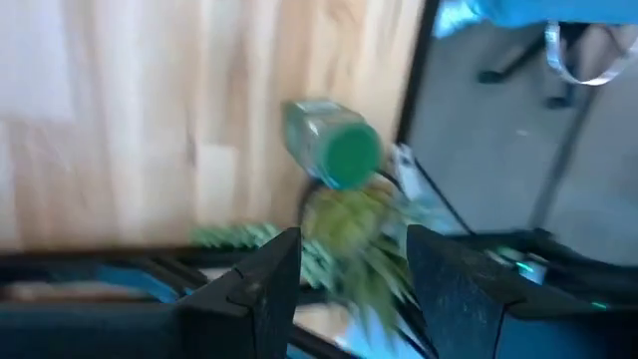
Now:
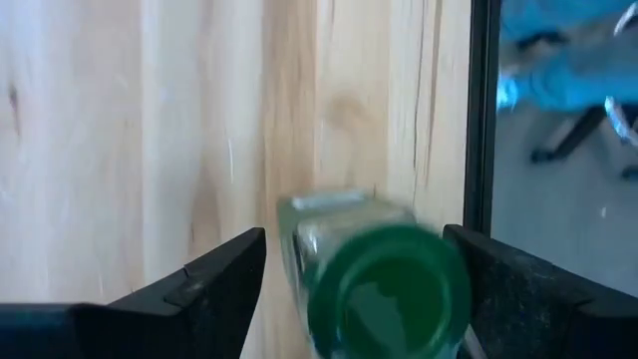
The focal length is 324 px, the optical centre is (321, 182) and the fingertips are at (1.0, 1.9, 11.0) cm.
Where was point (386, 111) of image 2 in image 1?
[365, 13]
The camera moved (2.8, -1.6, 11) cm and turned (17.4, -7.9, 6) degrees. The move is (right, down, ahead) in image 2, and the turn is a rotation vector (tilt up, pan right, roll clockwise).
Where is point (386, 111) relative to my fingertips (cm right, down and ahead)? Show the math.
Same point in image 1: (365, 13)
Lens distortion: small
Corrected for the turn = (365, 13) rotated by (-17.4, 7.9, -6) degrees = (393, 116)
Disparity in x = 393 − 386 = 7 px, too small to triangulate
Estimated depth ≈ 18.7 cm
Right of the camera = (x − centre x) × depth / focal length = (386 − 321) × 18.7 / 324 = 3.8 cm
Down from the camera = (y − centre y) × depth / focal length = (111 − 182) × 18.7 / 324 = -4.1 cm
From the fingertips = (right, down, depth) − fingertips = (3.8, -4.1, 18.7) − (1.0, 1.9, 11.0) = (2.8, -6.0, 7.7) cm
If I closed now, would that point be between the fingertips? no
